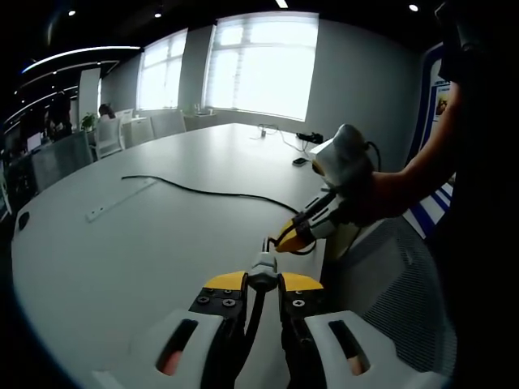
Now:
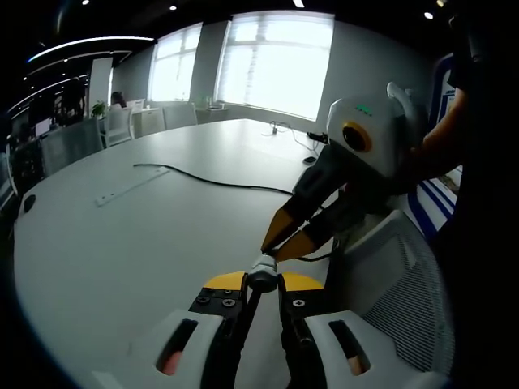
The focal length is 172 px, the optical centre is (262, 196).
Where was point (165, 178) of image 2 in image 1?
[152, 190]
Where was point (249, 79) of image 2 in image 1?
[236, 82]
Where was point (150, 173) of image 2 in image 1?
[138, 185]
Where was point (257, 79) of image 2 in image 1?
[244, 82]
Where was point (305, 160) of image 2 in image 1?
[294, 162]
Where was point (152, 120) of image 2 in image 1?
[141, 129]
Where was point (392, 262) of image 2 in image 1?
[390, 263]
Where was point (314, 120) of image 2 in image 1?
[303, 120]
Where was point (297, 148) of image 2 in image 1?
[286, 150]
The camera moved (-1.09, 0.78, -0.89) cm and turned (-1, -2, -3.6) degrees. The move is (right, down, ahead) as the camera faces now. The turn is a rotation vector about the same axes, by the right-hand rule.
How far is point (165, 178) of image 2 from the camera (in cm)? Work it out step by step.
Match in image 1: (152, 190)
Lens distortion: too large to triangulate
Estimated depth ≈ 50.7 cm
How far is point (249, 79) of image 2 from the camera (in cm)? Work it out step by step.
Match in image 1: (236, 82)
Lens distortion: too large to triangulate
Estimated depth ≈ 227.3 cm
